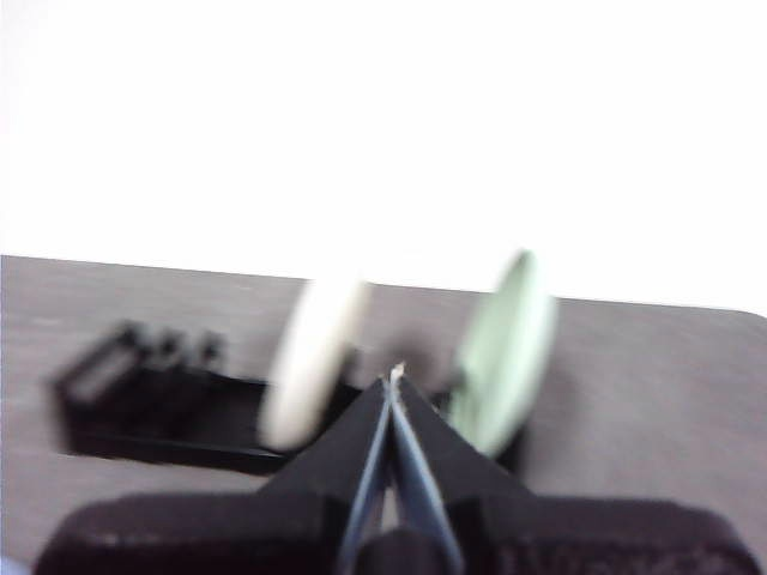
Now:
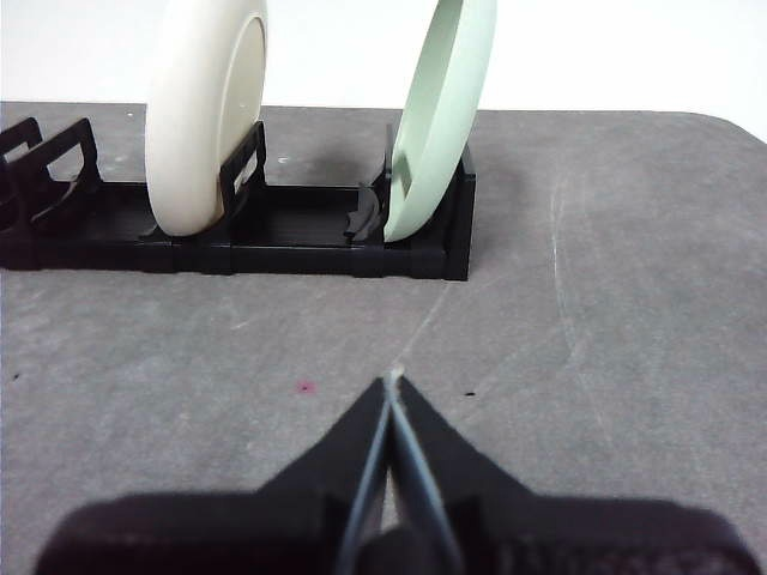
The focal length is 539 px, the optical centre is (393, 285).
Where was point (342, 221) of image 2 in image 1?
hidden
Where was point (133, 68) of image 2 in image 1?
[242, 248]
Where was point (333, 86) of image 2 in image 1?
[408, 270]
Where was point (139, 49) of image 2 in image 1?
[249, 234]
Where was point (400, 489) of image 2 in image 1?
on the gripper
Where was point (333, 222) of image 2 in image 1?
hidden
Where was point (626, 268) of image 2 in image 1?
hidden
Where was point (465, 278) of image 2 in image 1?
hidden
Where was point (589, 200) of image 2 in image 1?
[636, 418]
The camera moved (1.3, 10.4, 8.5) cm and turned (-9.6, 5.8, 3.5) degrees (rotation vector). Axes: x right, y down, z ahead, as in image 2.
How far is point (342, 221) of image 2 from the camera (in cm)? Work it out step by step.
In image 1: hidden, so can't triangulate
Estimated depth ≈ 45.7 cm
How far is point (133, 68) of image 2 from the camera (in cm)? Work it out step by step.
In image 1: (242, 248)
Lens distortion: small
Corrected for the turn = (242, 248) rotated by (9.6, -5.8, -3.5) degrees = (171, 164)
Shift in y = 164 − 68 = 96 px
Pixels from centre = 164 − 285 = -121 px
Depth = (focal length × move down − pixels from centre × move ahead) / shift = (539 × 10.4 − (-121) × 8.5) / 96 = (5605.6 − (-1028.5)) / 96 = 6634.1 / 96 = 69.1 cm
